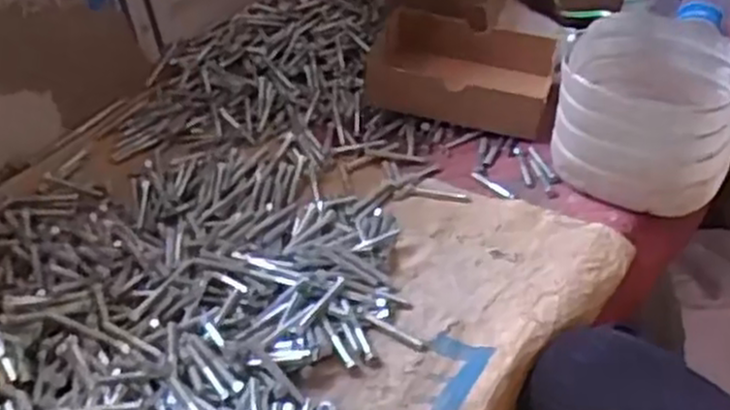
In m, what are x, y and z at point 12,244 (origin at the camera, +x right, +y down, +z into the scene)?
(-0.303, 0.033, 0.717)

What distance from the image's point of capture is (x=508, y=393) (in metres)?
0.52

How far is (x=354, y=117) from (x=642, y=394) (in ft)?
1.53

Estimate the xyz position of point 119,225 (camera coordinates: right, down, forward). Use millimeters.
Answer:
(-218, 18, 732)

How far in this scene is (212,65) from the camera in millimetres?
919

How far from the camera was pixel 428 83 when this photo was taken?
0.77 meters

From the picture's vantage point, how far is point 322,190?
2.459ft

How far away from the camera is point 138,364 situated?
0.57 metres

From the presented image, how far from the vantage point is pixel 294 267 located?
0.63m

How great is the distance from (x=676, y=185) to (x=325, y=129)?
1.236ft

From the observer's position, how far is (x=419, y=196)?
0.73 m

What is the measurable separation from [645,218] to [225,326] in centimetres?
36.4

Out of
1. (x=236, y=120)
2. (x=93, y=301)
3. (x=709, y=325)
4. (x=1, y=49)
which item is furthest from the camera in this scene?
(x=709, y=325)

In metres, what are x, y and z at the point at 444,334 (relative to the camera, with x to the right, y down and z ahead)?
(0.060, 0.096, 0.570)

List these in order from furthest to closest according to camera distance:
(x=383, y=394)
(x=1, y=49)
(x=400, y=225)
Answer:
1. (x=1, y=49)
2. (x=400, y=225)
3. (x=383, y=394)

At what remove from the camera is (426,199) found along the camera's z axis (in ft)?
2.37

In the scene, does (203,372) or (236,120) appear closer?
(203,372)

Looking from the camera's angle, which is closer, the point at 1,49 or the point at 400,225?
the point at 400,225

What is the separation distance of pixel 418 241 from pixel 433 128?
0.601 ft

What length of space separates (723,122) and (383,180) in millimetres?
313

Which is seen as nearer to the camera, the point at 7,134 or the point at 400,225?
the point at 400,225

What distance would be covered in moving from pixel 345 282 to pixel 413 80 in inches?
10.05

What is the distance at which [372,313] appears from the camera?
0.59m
